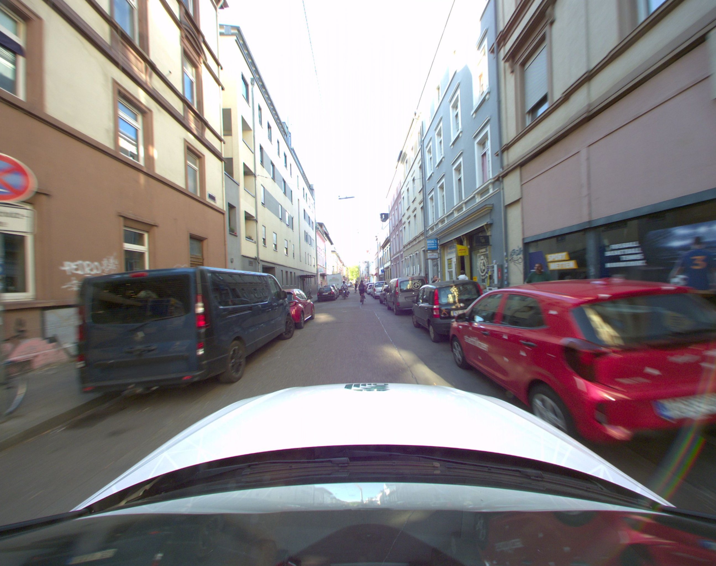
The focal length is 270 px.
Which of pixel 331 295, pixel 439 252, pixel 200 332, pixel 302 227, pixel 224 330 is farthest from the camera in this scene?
pixel 302 227

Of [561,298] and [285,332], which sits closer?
[561,298]

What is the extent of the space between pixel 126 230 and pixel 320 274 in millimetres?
40250

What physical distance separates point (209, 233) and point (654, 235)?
1385cm

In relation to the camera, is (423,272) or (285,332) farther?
(423,272)

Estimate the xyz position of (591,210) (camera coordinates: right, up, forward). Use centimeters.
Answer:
(518, 158, 607)

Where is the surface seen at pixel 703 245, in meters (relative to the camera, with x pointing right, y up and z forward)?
(5.39, 0.57, 4.25)

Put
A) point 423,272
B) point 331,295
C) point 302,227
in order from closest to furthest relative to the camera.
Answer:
point 423,272 → point 331,295 → point 302,227

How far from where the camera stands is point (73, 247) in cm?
599

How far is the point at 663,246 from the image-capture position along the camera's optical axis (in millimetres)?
4778

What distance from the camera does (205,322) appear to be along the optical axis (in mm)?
3909

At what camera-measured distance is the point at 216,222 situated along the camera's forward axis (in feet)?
40.3

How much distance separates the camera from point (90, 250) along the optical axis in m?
6.38

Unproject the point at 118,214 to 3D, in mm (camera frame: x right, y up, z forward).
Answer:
(-6548, 1758, 7172)

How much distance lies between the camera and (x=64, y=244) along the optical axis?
19.1 feet

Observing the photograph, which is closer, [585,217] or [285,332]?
[585,217]

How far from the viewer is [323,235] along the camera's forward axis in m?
52.0

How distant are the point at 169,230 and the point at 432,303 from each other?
897 cm

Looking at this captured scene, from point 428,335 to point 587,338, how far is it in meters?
5.55

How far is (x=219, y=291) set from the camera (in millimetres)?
4219

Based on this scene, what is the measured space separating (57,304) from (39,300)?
0.81ft

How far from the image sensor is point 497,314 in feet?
11.5

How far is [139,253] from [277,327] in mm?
5429
